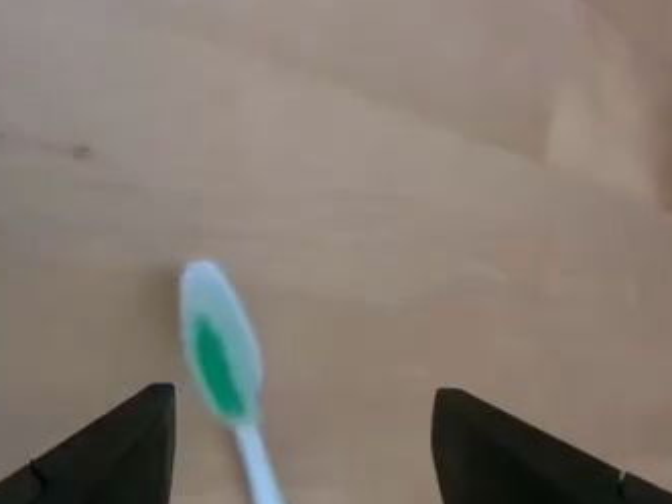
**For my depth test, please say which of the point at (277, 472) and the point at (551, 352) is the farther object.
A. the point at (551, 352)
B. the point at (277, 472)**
A

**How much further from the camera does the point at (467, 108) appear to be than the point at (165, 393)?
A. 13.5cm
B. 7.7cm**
B

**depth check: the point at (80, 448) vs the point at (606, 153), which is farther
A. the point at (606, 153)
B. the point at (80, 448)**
A

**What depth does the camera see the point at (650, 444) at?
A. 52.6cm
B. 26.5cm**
B

